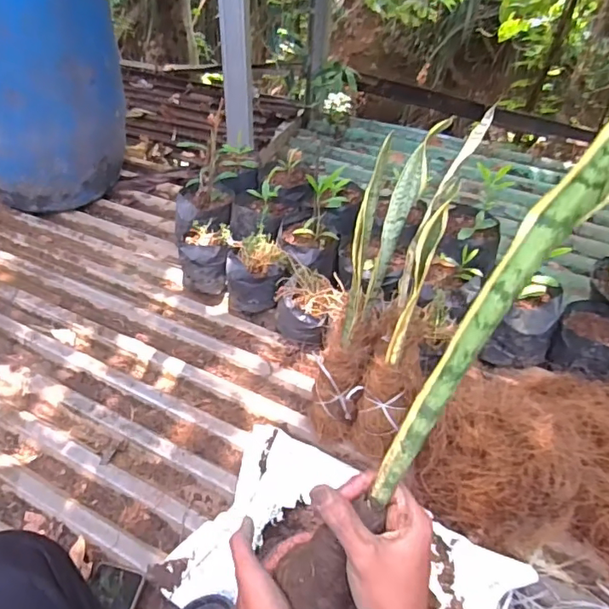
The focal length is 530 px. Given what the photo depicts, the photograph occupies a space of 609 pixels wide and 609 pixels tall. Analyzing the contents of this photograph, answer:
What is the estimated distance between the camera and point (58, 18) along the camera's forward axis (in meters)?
1.109

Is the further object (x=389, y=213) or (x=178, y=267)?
(x=178, y=267)

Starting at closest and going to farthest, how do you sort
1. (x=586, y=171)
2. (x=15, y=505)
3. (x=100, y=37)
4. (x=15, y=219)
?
1. (x=586, y=171)
2. (x=15, y=505)
3. (x=100, y=37)
4. (x=15, y=219)

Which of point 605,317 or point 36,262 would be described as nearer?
point 605,317

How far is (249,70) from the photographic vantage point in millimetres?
1336

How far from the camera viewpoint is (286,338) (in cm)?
112.1

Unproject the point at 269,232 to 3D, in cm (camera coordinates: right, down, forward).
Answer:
(-8.3, -16.9, 120.5)

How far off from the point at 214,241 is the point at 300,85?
3.075 ft

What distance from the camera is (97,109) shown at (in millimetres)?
1280

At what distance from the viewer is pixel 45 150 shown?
1263 millimetres

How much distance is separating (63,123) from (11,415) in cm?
72.0

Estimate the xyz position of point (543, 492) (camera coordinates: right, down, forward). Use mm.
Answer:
(335, 263, 801)

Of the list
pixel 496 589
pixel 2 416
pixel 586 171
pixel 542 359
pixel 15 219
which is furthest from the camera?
pixel 15 219

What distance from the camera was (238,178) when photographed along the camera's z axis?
4.125ft

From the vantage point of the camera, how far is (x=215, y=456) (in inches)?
36.61

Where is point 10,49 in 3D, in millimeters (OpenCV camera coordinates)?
(-662, -574, 1097)

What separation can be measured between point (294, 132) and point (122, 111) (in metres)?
0.657

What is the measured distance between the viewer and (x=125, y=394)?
100.6 cm

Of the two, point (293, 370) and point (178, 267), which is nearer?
point (293, 370)

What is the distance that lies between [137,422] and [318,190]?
1.949 ft

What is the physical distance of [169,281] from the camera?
1.269 m

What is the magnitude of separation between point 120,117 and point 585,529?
4.412 feet

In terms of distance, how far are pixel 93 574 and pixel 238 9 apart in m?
1.218
